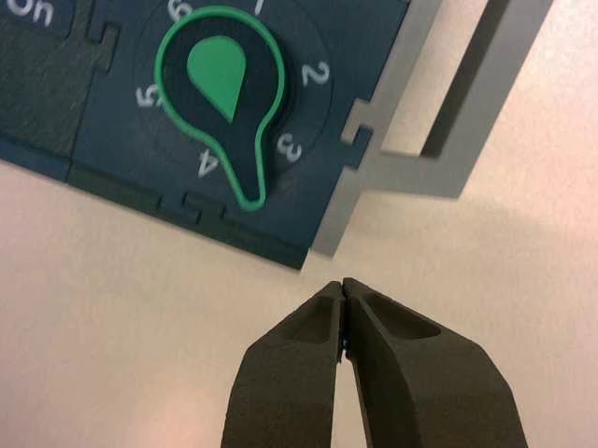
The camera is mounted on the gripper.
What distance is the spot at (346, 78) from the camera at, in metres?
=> The depth is 0.142 metres.
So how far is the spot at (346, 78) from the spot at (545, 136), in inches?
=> Approximately 5.9 inches.
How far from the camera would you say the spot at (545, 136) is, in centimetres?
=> About 22.2 centimetres.
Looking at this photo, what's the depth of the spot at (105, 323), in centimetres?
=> About 26.6 centimetres.
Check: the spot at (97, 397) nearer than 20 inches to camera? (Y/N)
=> Y
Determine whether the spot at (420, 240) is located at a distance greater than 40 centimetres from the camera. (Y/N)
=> N
